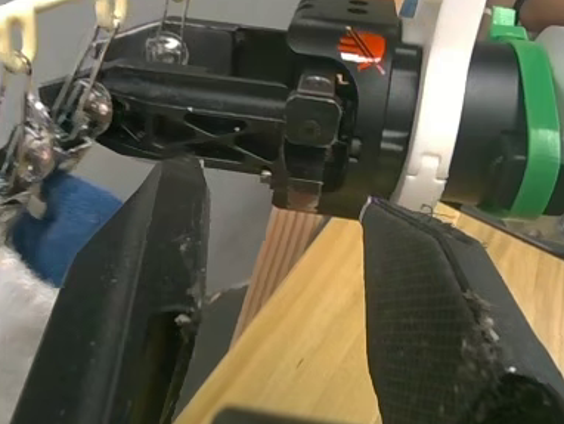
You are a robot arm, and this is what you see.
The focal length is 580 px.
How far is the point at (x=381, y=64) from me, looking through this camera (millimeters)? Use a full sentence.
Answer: Relative to the camera, the point at (x=381, y=64) sits at a depth of 138 millimeters.
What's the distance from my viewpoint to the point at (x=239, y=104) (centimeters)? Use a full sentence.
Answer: From where the picture was taken, the point at (x=239, y=104) is about 13.6 centimeters away.
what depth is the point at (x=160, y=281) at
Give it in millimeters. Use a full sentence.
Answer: Along the camera's viewing axis, the point at (x=160, y=281) is 67 millimeters out.
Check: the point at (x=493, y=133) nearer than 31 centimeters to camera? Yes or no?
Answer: Yes
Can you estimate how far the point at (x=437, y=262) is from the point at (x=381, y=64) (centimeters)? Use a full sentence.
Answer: The segment joining the point at (x=381, y=64) and the point at (x=437, y=262) has a length of 7.3 centimeters.
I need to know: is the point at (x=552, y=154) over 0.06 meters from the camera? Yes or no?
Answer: Yes
